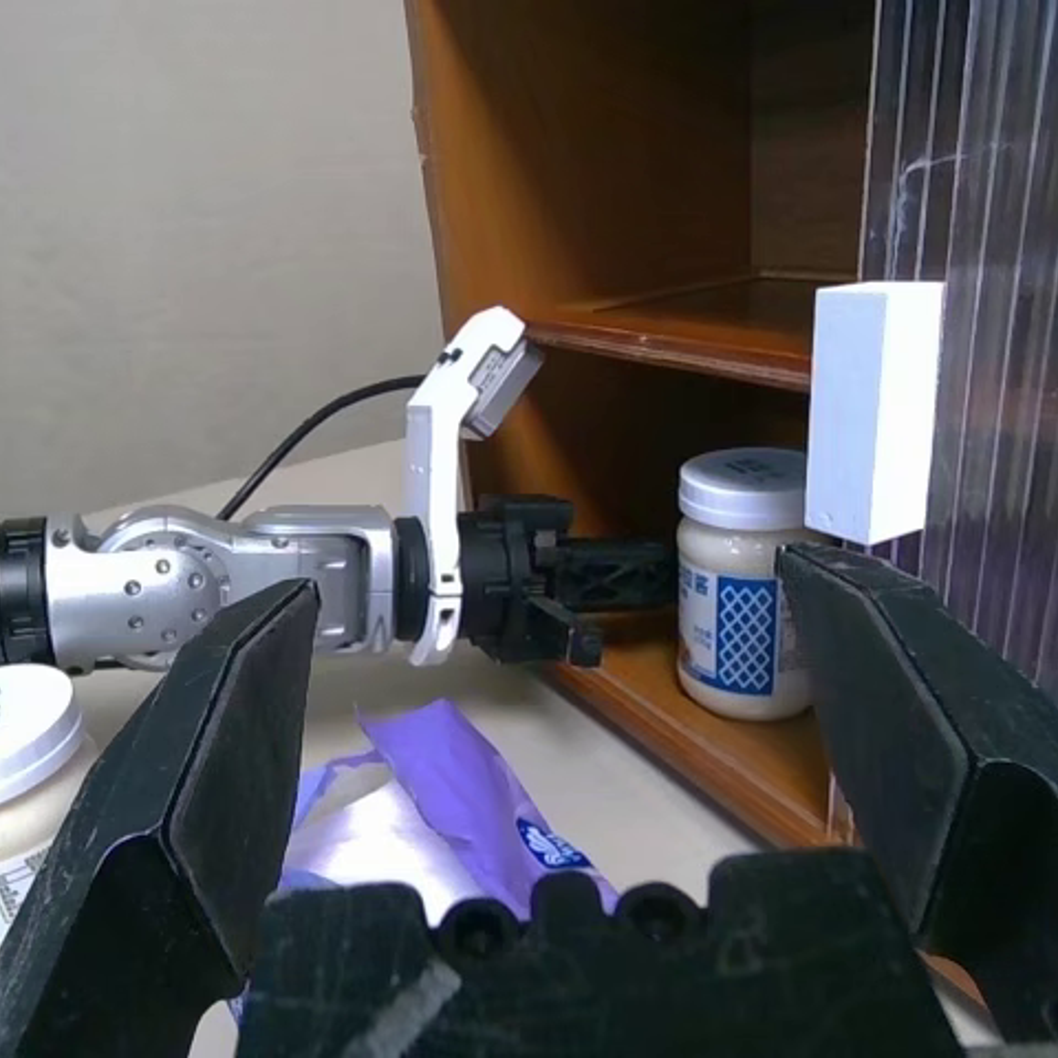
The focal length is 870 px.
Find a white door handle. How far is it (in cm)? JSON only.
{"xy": [878, 411], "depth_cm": 18.6}
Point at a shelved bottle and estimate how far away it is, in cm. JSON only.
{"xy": [741, 583], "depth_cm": 29.8}
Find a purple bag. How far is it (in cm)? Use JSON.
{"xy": [426, 803], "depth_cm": 22.5}
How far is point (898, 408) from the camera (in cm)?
18.7
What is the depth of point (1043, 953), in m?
0.066
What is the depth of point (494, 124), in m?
0.353
